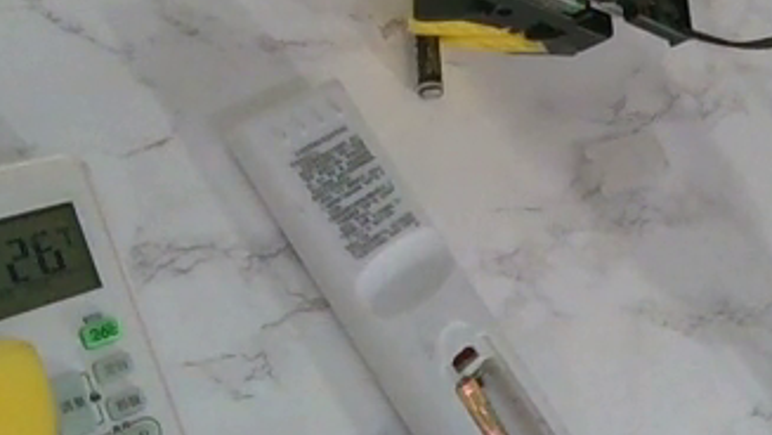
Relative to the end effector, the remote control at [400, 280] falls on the left.
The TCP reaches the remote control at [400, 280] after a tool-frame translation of 31 mm left, 134 mm down and 178 mm forward.
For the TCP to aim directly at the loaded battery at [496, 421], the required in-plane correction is 3 mm right and 174 mm down.
